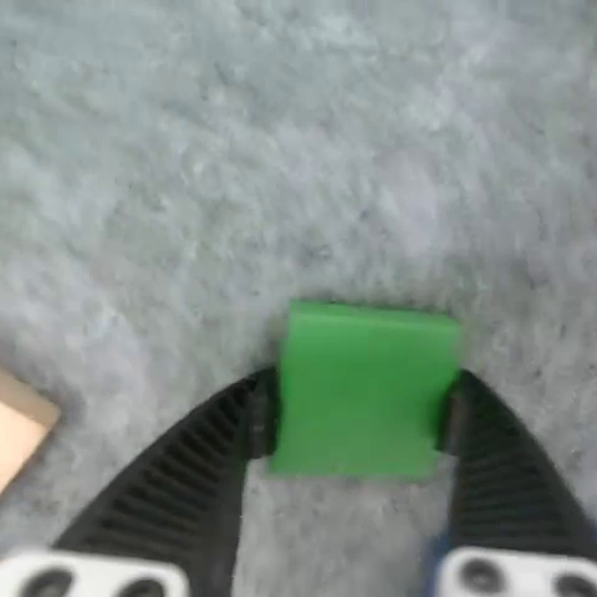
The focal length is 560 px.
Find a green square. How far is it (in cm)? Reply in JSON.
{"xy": [366, 373], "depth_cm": 10.7}
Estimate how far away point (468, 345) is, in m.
0.12
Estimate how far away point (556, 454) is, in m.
0.13
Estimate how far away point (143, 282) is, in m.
0.10
